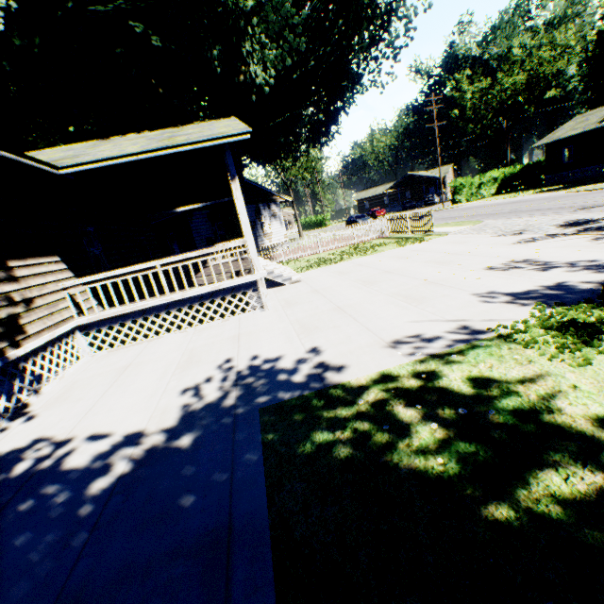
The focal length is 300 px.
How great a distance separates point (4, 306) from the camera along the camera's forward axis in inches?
229

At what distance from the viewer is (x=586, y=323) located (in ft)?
13.3

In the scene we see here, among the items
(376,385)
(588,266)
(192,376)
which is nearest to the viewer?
(376,385)

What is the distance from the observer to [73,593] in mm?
2195

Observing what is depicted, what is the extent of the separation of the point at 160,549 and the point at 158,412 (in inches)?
91.7

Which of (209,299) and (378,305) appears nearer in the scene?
(378,305)

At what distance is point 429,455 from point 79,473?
3.85 m

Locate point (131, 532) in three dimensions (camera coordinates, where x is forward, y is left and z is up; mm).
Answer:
(2574, 1452, -1967)

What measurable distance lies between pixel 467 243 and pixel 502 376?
9.78m

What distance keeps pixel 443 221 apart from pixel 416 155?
61.4m

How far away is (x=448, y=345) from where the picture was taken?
441 centimetres

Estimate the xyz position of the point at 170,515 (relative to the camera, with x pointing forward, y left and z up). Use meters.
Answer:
(2.65, 1.16, -1.88)

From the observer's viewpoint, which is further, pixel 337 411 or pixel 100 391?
pixel 100 391

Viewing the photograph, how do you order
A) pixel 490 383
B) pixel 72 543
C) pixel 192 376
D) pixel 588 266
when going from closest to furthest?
pixel 72 543 → pixel 490 383 → pixel 192 376 → pixel 588 266

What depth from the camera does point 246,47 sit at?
1080 centimetres

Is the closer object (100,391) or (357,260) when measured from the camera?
(100,391)

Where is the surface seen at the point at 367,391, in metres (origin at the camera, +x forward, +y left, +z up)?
(3.79, -0.82, -1.12)

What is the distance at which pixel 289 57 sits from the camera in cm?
1538

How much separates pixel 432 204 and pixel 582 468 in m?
52.8

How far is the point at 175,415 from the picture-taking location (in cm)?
426

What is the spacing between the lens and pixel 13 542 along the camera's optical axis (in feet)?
9.05

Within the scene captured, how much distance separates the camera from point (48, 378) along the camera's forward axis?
7.17 meters

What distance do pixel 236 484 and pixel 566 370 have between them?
12.1 feet
